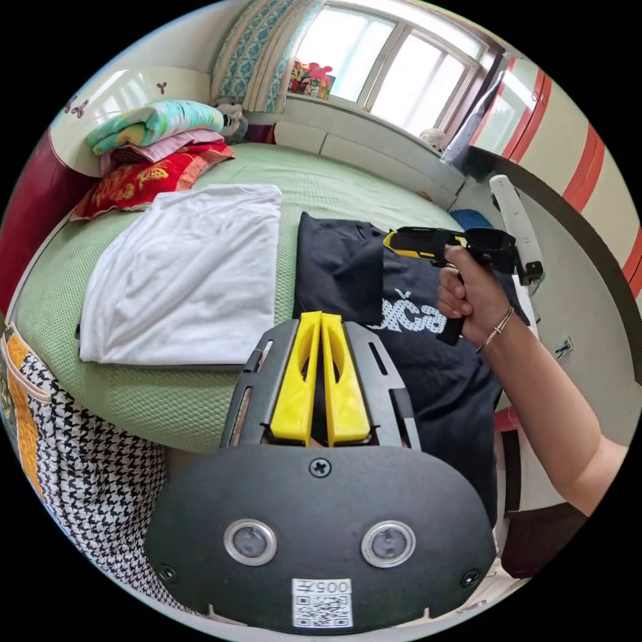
Q1. Can you see a folded white garment? Reply YES or NO.
A1. YES.

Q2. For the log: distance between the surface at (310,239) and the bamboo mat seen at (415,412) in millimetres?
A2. No bamboo mat in this image.

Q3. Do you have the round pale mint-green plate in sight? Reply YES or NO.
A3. NO.

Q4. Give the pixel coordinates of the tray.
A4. Not in this picture.

Q5. Guess how far the shirt seen at (415,374) is from the lens. (Unit: millimetres)
A5. Roughly 283 mm.

